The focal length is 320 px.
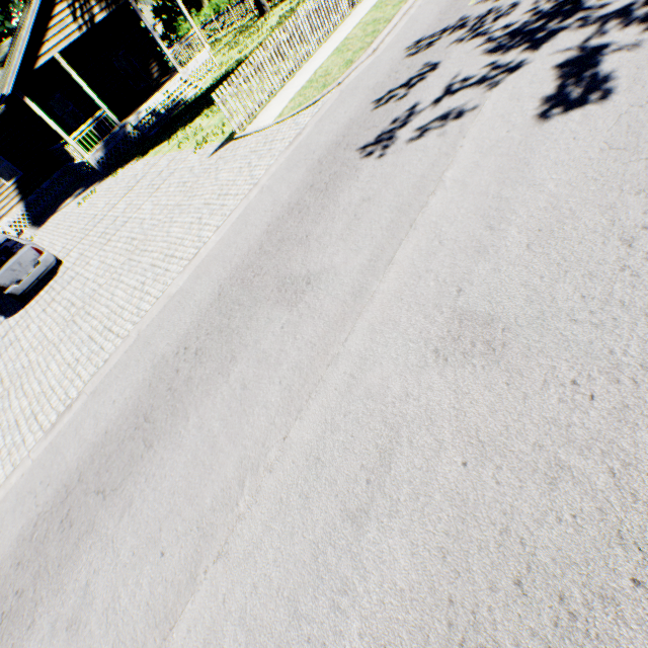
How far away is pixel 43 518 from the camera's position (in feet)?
15.6

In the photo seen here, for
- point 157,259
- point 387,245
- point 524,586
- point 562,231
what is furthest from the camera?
point 157,259

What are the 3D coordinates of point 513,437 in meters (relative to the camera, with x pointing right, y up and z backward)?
(1.59, -0.96, -2.72)

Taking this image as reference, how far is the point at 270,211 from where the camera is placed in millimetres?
6809

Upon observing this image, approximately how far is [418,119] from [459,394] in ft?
18.1

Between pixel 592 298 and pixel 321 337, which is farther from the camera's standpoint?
pixel 321 337

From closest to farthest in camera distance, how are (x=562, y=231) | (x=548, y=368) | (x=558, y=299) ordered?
(x=548, y=368) < (x=558, y=299) < (x=562, y=231)

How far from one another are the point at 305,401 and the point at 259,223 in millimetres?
4328

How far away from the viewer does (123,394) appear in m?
5.58

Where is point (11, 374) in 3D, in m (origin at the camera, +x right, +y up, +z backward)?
(-8.06, -1.29, -8.36)

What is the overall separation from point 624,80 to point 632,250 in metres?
3.06

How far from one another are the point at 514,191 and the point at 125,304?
7.82m

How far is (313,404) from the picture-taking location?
3771 millimetres

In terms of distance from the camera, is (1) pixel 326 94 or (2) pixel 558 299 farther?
(1) pixel 326 94

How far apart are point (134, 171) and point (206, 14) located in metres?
29.5

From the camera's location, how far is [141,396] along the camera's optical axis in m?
5.32

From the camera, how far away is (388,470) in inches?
119

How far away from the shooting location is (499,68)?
5879 millimetres

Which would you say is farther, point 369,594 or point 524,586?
point 369,594

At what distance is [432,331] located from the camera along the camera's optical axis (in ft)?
11.8

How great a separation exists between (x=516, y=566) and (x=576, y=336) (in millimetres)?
1952

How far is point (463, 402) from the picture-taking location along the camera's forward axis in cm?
305

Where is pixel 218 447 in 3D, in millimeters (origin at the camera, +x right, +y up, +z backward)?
(-1322, -1537, -4047)
